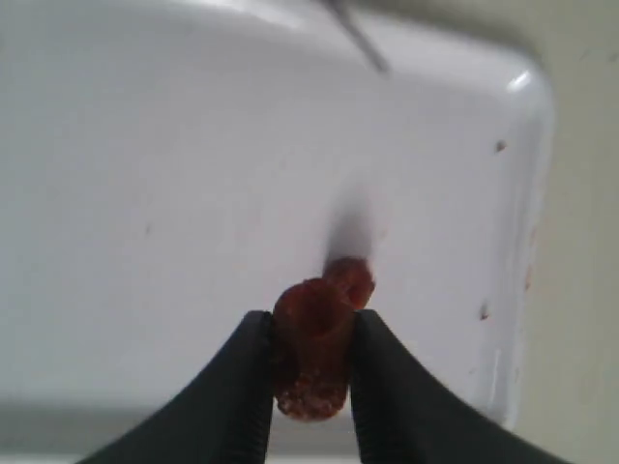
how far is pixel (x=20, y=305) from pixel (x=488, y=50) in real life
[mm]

The direct distance between pixel (x=488, y=50) and pixel (x=20, y=305) works out to 233 mm.

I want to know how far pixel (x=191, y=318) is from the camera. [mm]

Looking through the camera, pixel (x=191, y=318) is about 209 mm away.

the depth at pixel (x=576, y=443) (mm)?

The camera sees pixel (x=576, y=443) at a depth of 265 mm.

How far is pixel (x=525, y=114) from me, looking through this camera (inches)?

Pixel (x=525, y=114) is at a depth of 9.5 in.

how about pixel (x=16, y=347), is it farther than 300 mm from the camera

No.

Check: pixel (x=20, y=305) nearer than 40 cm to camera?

Yes.

